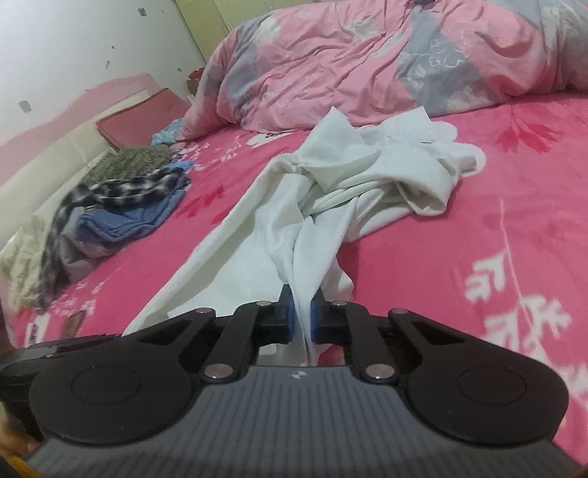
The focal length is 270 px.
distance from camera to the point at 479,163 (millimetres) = 280
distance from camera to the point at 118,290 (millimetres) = 378
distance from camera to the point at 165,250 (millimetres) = 426
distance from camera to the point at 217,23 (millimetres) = 1723
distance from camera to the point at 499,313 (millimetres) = 142
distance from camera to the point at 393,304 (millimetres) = 190
